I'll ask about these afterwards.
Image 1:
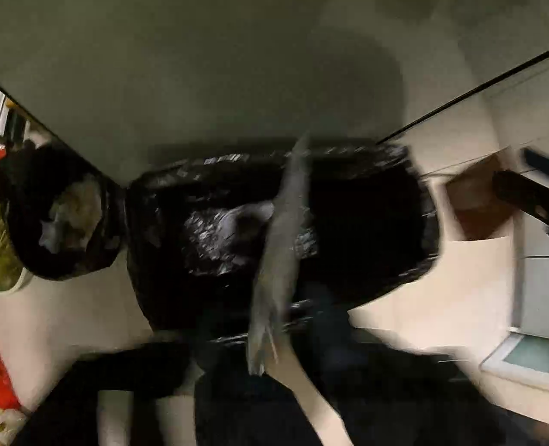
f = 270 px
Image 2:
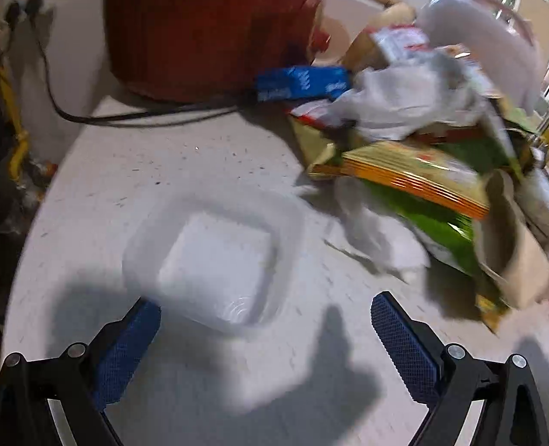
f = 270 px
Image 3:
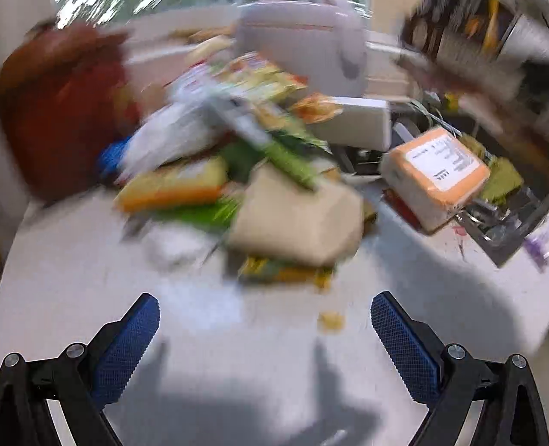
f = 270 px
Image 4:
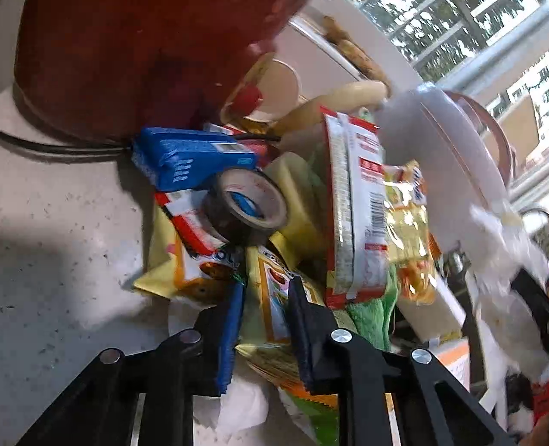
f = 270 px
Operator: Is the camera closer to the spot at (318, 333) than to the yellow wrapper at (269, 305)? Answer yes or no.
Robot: Yes.
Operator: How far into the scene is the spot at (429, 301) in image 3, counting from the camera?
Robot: The spot at (429, 301) in image 3 sits 18.4 cm from the camera.
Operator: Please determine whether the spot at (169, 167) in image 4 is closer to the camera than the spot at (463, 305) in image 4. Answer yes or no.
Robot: Yes.
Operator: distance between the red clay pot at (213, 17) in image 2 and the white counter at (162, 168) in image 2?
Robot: From the red clay pot at (213, 17) in image 2 to the white counter at (162, 168) in image 2 it is 11.5 cm.
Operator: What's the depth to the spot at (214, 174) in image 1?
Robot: In camera coordinates, the spot at (214, 174) in image 1 has a depth of 28.9 cm.
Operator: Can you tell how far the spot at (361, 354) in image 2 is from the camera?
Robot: In camera coordinates, the spot at (361, 354) in image 2 has a depth of 12.4 cm.
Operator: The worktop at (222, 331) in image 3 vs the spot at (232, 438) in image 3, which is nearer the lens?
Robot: Of the worktop at (222, 331) in image 3 and the spot at (232, 438) in image 3, the shallower in depth is the spot at (232, 438) in image 3.
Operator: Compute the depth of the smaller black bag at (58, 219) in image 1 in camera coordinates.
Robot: The smaller black bag at (58, 219) in image 1 has a depth from the camera of 39.9 cm.
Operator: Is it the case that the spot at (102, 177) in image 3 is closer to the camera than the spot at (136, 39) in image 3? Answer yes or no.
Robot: Yes.
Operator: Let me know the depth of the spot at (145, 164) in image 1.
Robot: The picture puts the spot at (145, 164) in image 1 at a depth of 29.4 cm.
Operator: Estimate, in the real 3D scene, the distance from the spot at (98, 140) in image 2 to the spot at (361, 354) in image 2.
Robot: The straight-line distance between the spot at (98, 140) in image 2 and the spot at (361, 354) in image 2 is 24.0 cm.
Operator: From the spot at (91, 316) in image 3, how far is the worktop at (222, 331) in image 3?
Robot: Straight-line distance, the spot at (91, 316) in image 3 to the worktop at (222, 331) in image 3: 11.0 cm.
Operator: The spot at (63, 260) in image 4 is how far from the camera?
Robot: The scene depth at the spot at (63, 260) in image 4 is 10.9 cm.
